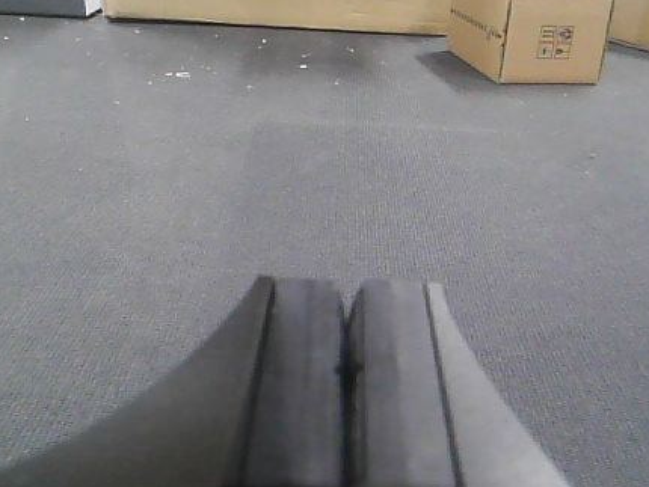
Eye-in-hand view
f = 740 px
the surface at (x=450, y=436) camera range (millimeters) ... 83
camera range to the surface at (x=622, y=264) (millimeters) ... 434
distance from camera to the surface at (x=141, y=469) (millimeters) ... 70
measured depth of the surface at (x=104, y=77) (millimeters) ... 699
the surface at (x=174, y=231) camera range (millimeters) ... 438
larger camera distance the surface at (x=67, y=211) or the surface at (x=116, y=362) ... surface at (x=67, y=211)
